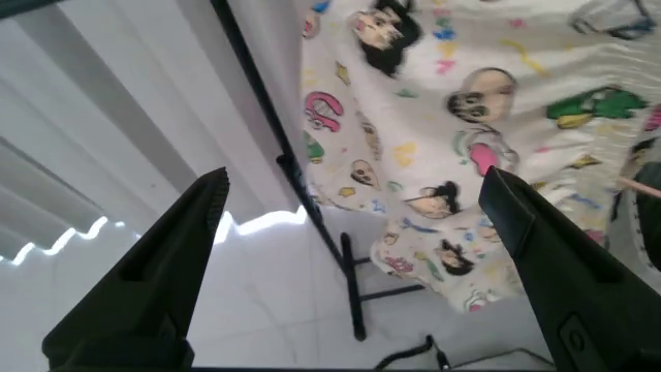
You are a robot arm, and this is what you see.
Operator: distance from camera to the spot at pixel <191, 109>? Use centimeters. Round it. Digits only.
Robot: 104
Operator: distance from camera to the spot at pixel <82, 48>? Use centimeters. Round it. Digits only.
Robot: 86
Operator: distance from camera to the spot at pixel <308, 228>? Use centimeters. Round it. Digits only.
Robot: 139
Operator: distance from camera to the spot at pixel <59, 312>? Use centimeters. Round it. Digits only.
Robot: 140
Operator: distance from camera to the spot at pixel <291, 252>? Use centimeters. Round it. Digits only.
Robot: 135
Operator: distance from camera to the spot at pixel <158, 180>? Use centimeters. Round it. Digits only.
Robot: 127
